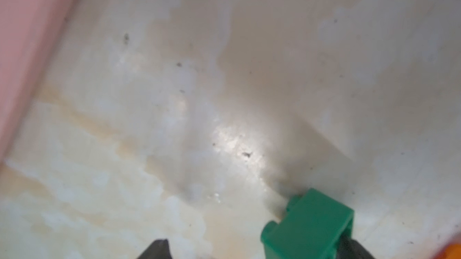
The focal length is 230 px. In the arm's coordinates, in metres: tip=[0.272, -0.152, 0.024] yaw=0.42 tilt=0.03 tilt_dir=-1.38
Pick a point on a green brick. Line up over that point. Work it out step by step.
Green brick: at (300, 242)
Going straight down, the gripper lands at: (248, 214)
Offset right in the image ≈ 0.020 m
Offset up in the image ≈ 0.010 m, ignoring height (the point only appears below the landing spot because of the viewpoint)
Image right, in the arm's axes = (cos(yaw), sin(yaw)) = (cos(0.42), sin(0.42)) = (0.913, 0.408)
Image up, in the arm's axes = (-sin(yaw), cos(yaw)) = (-0.408, 0.913)
Move = offset right · image right + offset up · image up = 0.020 · (0.913, 0.408) + 0.010 · (-0.408, 0.913) = (0.014, 0.017) m
Goal = tip + move = (0.272, -0.152) + (0.014, 0.017) = (0.286, -0.135) m
Length of the move = √(0.014² + 0.017²) = 0.022 m
Already lined up (within 0.02 m)? 0.022 ≥ 0.02, so no
